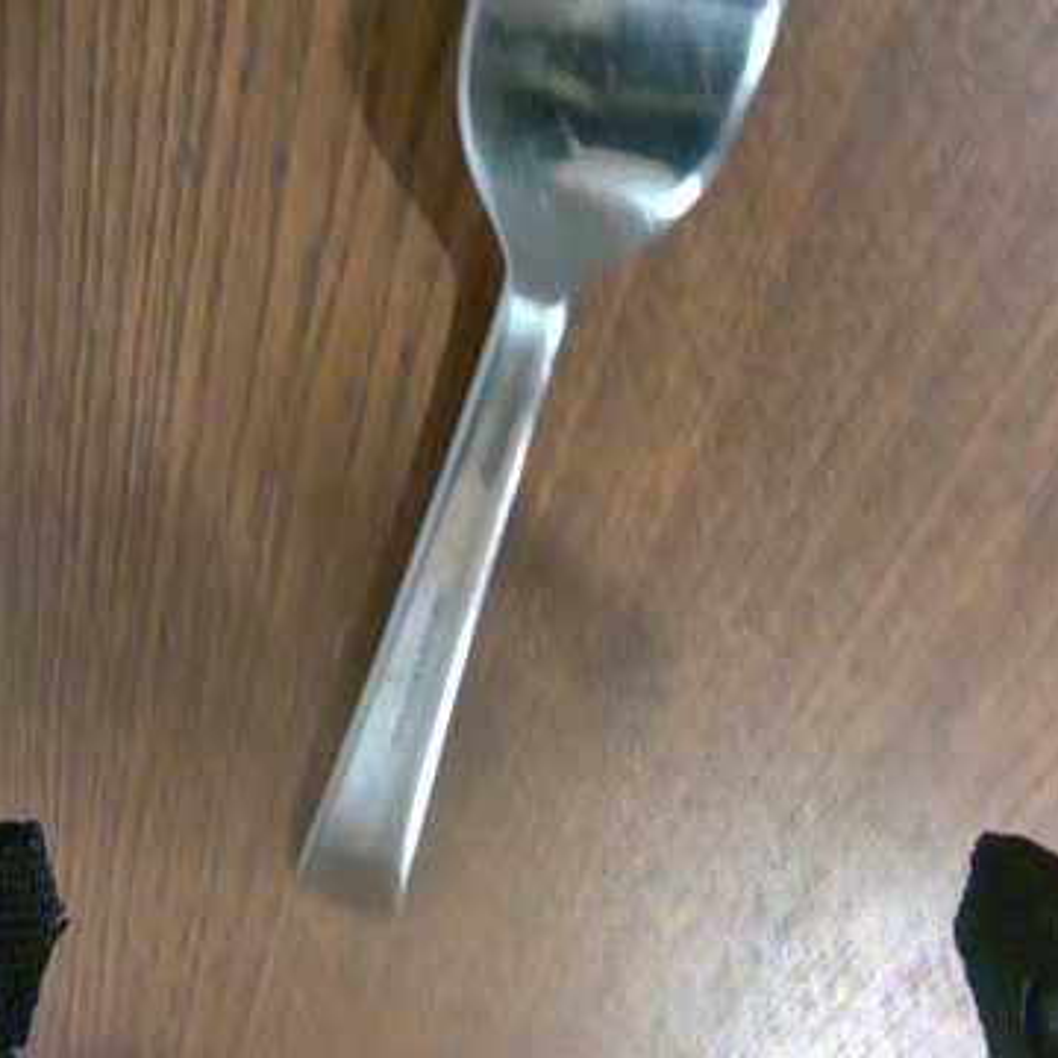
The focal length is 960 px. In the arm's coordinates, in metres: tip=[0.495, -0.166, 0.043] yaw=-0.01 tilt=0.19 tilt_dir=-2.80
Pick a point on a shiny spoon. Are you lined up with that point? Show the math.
Shiny spoon: pixel (609, 83)
Spot straight below the gripper: (560, 616)
Gap right in the picture ≈ 0.003 m
Gap up in the picture ≈ 0.070 m
Picture right, in the arm's axes = (cos(yaw), sin(yaw)) = (cos(-0.01), sin(-0.01)) = (1.000, -0.010)
Picture up, in the arm's axes = (-sin(yaw), cos(yaw)) = (0.010, 1.000)
Move = gap right × picture right + gap up × picture up = 0.003 × (1.000, -0.010) + 0.070 × (0.010, 1.000) = (0.004, 0.070) m
New position = tip + move = (0.495, -0.166) + (0.004, 0.070) = (0.499, -0.096) m
Length of the move = √(0.004² + 0.070²) = 0.070 m
Lined up (within 0.02 m)? 0.070 ≥ 0.02, so no
